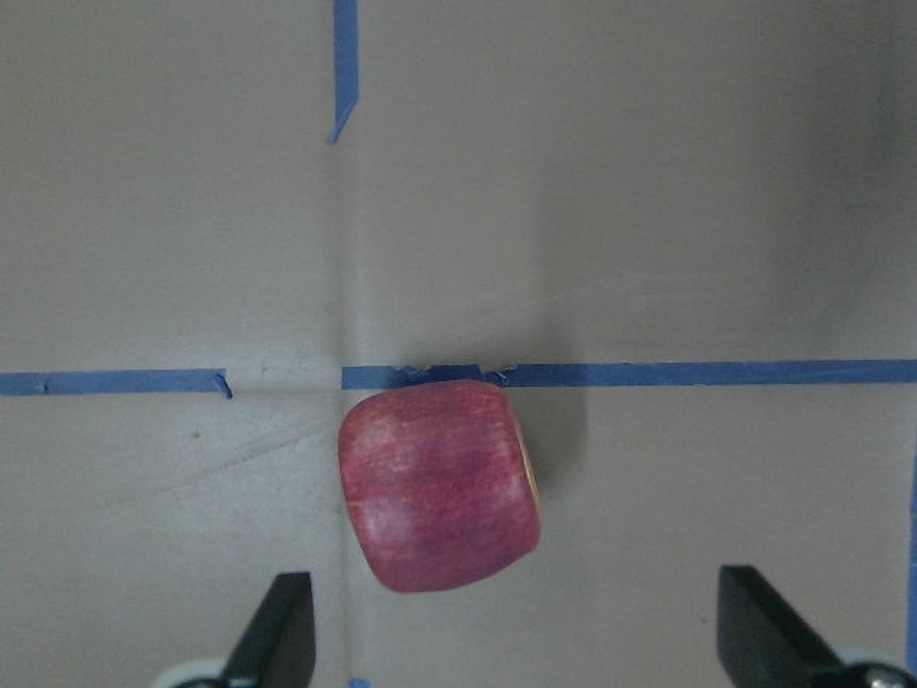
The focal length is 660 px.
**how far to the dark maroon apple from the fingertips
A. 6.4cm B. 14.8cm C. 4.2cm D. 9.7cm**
A

